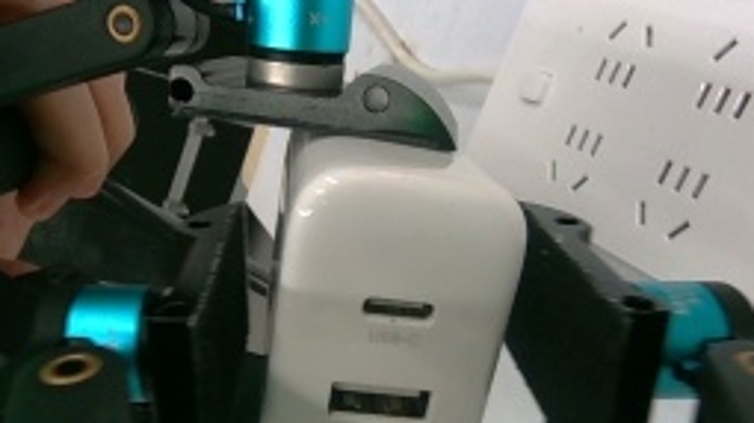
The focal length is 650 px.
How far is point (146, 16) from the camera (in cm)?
8.1
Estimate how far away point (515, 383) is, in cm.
27.0
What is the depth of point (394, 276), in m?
0.075
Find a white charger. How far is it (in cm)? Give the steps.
Position in the image: (400, 235)
Edge pixels: (272, 319), (498, 347)
Span in pixels = sqrt((498 - 272)**2 + (347 - 319)**2) = 228 px
Physical span ~ 2.8 cm
Depth = focal length * physical span / span in pixels = 650 * 2.8 / 228 = 8.0 cm
